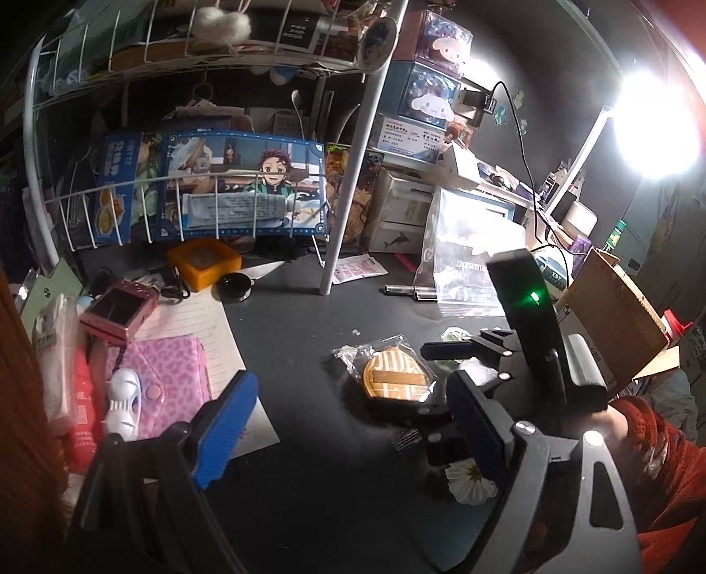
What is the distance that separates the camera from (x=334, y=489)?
0.560ft

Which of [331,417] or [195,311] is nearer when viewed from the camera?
[331,417]

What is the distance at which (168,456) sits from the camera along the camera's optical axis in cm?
5.6

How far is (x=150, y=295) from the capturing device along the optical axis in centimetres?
21.8

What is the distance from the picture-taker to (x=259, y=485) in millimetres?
159

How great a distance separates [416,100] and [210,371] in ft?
1.265

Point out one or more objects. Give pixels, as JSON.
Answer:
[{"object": "lamp", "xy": [652, 128]}]

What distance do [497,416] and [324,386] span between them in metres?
0.181

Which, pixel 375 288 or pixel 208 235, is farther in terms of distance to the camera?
pixel 375 288

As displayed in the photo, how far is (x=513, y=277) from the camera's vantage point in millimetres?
128

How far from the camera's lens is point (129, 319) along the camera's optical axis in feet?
0.562

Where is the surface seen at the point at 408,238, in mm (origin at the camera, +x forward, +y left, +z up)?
(415, -89, 94)

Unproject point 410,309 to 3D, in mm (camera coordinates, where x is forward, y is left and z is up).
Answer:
(341, -75, -15)

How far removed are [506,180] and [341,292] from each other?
0.403 m

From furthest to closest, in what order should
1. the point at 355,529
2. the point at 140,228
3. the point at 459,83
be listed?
the point at 459,83, the point at 140,228, the point at 355,529

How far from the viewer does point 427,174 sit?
1.146ft

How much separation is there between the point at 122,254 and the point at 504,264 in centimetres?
37.3

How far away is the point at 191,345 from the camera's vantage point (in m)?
0.194
